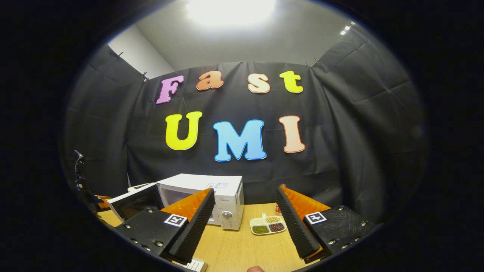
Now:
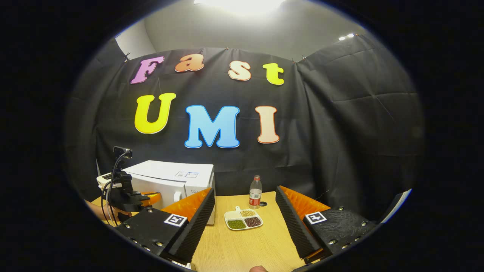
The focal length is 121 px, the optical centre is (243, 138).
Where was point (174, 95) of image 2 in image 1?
[200, 113]
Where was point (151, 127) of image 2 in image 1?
[182, 144]
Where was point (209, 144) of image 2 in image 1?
[238, 157]
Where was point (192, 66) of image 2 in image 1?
[212, 83]
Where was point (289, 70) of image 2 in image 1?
[306, 75]
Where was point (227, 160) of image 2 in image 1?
[256, 171]
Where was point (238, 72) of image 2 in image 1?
[257, 85]
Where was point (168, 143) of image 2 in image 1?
[199, 158]
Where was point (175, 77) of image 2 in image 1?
[198, 95]
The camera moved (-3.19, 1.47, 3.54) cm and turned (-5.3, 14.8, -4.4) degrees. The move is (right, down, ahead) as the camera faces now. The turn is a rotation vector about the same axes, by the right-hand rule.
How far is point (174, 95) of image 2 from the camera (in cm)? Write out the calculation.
In image 1: (200, 113)
Lens distortion: too large to triangulate
Estimated depth ~ 67.2 cm
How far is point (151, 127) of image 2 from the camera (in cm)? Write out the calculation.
In image 1: (182, 144)
Lens distortion: too large to triangulate
Estimated depth ~ 61.6 cm
